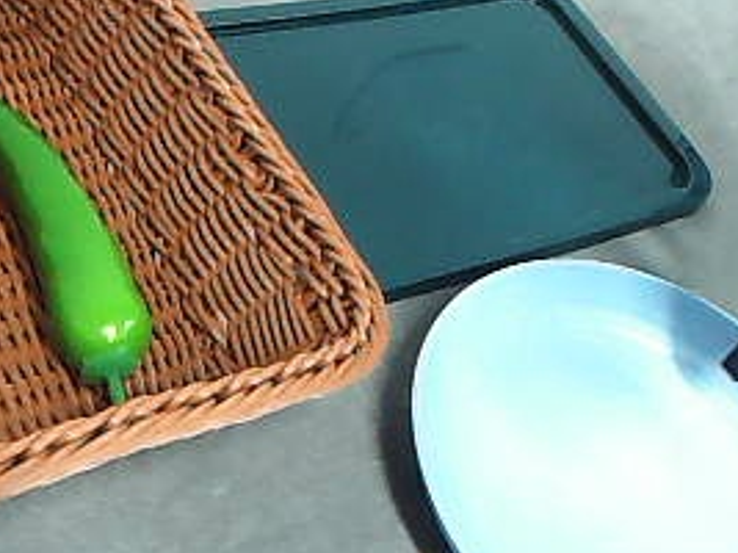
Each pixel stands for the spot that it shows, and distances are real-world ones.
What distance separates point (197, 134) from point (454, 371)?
0.429ft

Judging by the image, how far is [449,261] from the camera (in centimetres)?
53.1

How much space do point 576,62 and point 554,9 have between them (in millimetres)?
38

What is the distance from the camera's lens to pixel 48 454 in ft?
1.10

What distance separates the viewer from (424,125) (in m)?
0.58

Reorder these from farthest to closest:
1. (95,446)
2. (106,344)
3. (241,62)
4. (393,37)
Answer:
1. (393,37)
2. (241,62)
3. (106,344)
4. (95,446)

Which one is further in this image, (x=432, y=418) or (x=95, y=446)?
(x=432, y=418)

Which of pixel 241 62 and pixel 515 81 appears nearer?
pixel 241 62

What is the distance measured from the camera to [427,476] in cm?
43.4

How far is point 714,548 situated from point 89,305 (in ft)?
0.84

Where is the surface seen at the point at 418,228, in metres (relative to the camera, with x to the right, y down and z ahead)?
(0.021, -0.020, 0.539)

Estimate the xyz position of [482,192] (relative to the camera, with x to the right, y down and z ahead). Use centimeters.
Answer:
(5.0, -3.7, 56.8)

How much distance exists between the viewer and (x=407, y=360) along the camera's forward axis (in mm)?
491

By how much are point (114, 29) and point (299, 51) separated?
116mm

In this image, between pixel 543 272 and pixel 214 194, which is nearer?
pixel 214 194

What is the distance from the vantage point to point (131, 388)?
1.386 ft

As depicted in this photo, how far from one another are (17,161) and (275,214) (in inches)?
3.47

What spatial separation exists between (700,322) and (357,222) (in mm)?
151

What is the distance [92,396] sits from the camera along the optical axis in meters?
0.41

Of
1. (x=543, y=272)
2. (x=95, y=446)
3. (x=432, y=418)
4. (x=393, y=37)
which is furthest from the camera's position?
(x=393, y=37)

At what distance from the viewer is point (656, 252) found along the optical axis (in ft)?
1.93

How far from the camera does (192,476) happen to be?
42.1cm

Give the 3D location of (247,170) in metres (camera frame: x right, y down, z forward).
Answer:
(-0.043, -0.037, 0.445)
